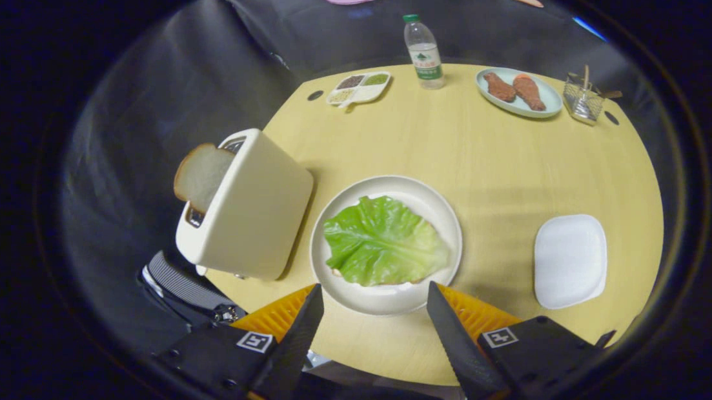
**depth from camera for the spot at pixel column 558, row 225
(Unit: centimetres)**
The camera is 18.5 cm from the spot at pixel column 558, row 225.

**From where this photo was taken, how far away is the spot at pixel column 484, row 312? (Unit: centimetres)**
Somewhere near 8.3 cm.

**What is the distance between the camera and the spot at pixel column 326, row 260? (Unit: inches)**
About 11.2 in.

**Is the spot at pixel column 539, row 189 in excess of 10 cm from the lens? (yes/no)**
Yes.

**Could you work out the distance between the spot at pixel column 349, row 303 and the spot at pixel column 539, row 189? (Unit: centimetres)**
Best guess: 34.2 cm.

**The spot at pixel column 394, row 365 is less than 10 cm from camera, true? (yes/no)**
No.

